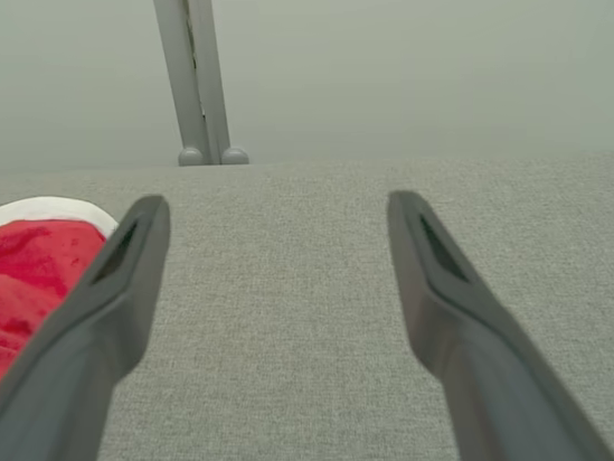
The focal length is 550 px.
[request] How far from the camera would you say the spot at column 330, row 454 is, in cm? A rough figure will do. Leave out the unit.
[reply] 27
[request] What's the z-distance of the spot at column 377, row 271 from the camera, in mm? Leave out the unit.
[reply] 363
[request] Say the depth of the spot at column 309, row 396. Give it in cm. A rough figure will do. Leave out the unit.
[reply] 29
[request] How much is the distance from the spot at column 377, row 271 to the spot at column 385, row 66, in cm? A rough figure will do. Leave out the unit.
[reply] 44
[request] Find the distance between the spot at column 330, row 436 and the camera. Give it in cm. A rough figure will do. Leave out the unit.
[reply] 27
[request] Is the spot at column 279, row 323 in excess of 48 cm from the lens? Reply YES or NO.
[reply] NO
